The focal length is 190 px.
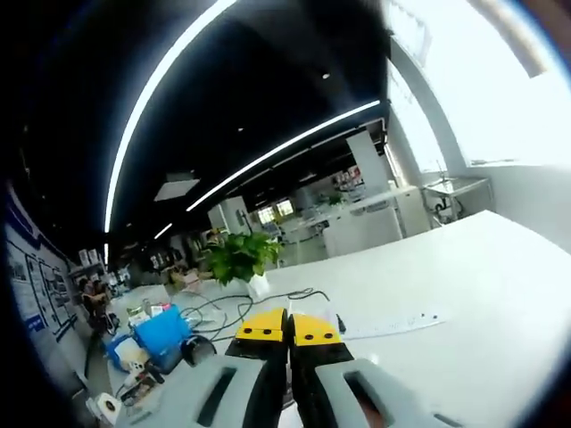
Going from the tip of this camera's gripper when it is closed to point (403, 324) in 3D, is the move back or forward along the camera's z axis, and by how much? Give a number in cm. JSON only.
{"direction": "forward", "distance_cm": 20.1}

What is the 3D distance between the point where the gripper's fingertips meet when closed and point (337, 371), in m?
0.078

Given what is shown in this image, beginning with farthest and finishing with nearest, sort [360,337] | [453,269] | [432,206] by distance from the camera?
[432,206], [453,269], [360,337]

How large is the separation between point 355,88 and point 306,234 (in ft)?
10.827

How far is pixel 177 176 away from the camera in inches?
125.49

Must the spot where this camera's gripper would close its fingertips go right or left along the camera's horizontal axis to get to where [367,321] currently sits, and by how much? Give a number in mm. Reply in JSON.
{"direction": "right", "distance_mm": 163}

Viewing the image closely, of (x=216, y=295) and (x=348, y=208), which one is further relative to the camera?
(x=348, y=208)

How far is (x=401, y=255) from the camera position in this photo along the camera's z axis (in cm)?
67.8

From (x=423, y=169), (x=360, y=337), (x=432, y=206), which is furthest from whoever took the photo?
(x=423, y=169)

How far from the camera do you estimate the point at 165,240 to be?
5.013 m

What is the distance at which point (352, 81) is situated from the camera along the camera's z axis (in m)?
2.326

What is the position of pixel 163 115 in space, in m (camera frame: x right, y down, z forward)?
(-1.664, -1.302, 1.640)

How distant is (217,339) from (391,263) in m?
0.704

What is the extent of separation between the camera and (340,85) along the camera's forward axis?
7.774ft

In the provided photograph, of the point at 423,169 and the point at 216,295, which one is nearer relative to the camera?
the point at 216,295

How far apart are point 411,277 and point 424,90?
2102 mm

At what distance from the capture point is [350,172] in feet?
17.260

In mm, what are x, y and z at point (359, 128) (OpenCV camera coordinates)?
(1654, -2456, 4485)

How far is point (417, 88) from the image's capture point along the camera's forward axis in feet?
4.924

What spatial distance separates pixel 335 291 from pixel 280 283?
14.83 inches

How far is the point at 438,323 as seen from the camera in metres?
0.269

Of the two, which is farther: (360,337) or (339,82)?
(339,82)

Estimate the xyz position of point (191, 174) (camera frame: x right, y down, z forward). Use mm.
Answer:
(-2284, -985, 3532)

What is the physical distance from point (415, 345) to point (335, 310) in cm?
28.4

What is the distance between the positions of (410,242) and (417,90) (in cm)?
206.6

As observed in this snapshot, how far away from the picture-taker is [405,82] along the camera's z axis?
1688mm

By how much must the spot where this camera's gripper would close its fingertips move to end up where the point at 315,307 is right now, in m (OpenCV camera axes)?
(0.048, 0.233, 0.450)
